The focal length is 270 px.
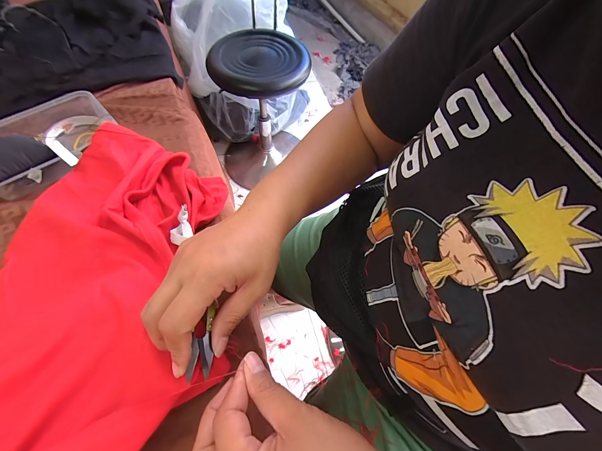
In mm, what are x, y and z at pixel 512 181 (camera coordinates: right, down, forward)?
(124, -26, 158)

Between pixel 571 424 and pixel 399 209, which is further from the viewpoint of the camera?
pixel 399 209

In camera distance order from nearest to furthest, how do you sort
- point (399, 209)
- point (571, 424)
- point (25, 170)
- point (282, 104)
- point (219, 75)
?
point (571, 424) < point (399, 209) < point (25, 170) < point (219, 75) < point (282, 104)

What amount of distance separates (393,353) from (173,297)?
0.608 feet

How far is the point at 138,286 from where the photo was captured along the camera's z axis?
0.817ft

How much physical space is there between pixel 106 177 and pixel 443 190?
37.5 centimetres

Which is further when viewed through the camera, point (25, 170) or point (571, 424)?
point (25, 170)

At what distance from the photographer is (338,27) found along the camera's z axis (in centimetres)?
187.7

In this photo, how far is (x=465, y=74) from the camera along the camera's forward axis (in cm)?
16.6

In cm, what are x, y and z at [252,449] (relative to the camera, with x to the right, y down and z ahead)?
(-2.5, 11.7, 14.0)

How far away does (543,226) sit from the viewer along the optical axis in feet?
0.463

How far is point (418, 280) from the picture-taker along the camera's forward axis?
8.25 inches

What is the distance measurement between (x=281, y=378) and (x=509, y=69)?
89.6 cm

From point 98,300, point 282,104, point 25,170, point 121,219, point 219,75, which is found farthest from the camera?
point 282,104

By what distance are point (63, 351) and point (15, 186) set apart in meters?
0.273

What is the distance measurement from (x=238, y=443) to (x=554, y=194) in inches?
8.41

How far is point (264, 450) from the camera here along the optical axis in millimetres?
137

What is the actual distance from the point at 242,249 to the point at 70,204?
0.255 metres

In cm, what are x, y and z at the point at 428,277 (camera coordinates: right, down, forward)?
(9.0, 3.7, 18.9)

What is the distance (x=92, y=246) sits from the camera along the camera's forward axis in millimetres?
271

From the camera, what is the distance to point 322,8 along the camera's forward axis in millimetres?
1921

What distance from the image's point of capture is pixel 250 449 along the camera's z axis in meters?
0.139

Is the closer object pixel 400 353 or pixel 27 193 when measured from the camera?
pixel 400 353
